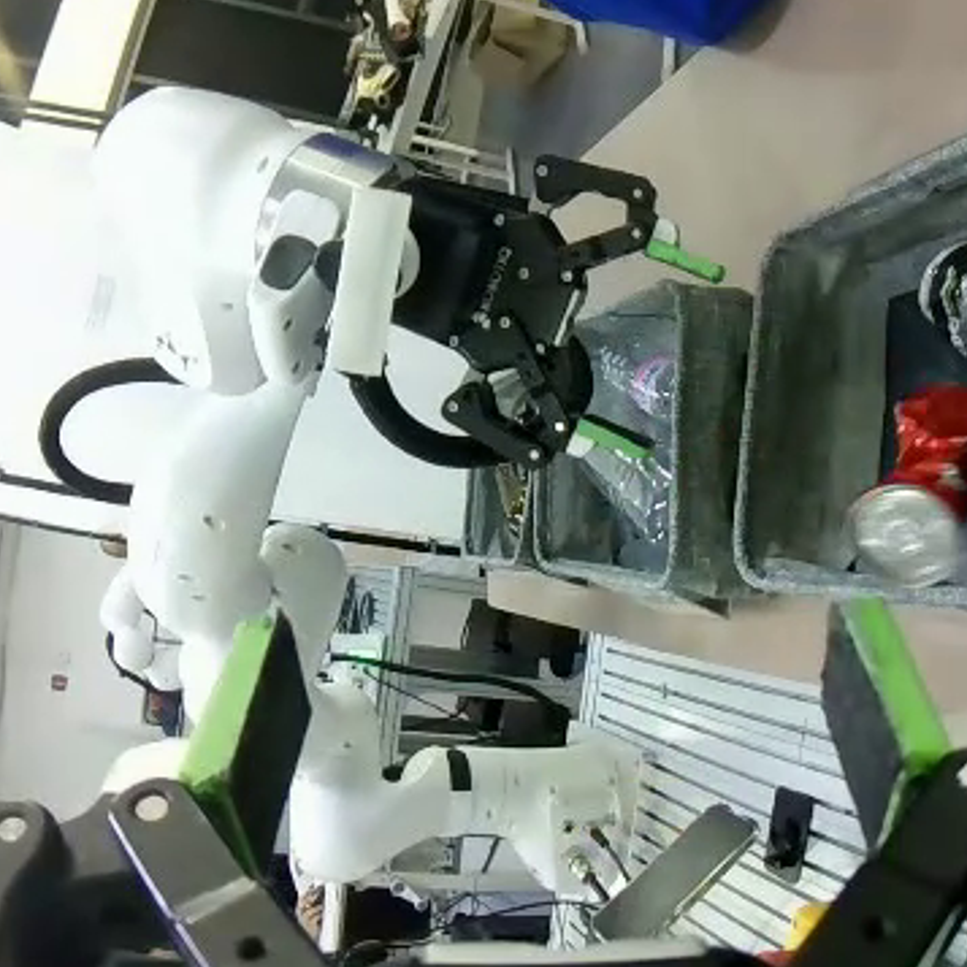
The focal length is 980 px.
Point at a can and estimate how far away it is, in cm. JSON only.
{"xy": [906, 524], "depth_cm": 48.0}
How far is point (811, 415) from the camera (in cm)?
61.6
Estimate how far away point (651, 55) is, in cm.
331.4
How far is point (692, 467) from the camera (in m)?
0.655
